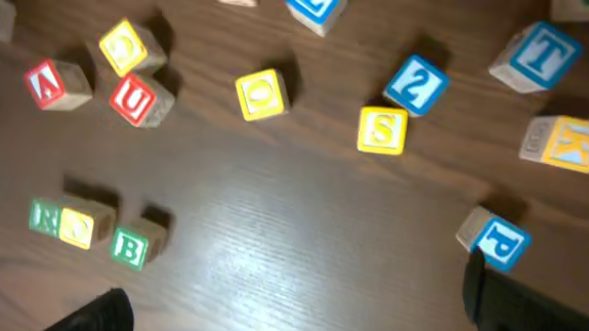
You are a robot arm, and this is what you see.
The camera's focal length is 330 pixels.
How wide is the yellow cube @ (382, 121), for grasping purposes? 0.030 metres
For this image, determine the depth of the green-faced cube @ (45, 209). 0.280 metres
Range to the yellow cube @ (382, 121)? 0.224 metres
